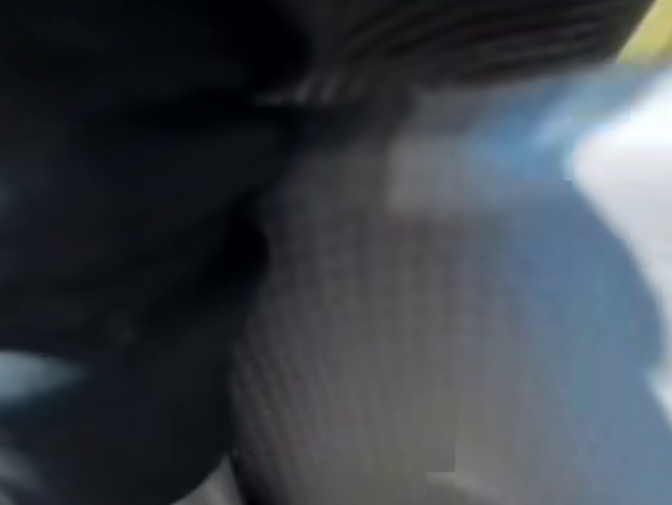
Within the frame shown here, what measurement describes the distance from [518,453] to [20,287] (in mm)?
63

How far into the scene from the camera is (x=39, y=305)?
0.160ft

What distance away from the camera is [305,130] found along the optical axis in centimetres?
5.9

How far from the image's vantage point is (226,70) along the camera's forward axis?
0.168ft

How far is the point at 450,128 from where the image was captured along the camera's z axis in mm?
56

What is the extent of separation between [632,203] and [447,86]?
21mm

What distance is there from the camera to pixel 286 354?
69 mm

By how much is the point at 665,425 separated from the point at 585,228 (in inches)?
0.97

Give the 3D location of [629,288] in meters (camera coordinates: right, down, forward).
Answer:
(0.029, 0.004, 0.055)

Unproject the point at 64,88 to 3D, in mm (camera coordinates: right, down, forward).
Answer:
(-20, -12, 43)

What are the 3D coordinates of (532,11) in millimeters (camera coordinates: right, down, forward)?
(18, -22, 57)

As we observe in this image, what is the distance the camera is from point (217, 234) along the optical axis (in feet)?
0.182

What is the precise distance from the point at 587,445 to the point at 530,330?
0.059 ft

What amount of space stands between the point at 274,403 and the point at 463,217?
36 mm

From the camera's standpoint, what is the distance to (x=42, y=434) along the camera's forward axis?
0.051m

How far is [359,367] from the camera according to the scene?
6.9cm

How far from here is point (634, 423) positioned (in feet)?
0.200
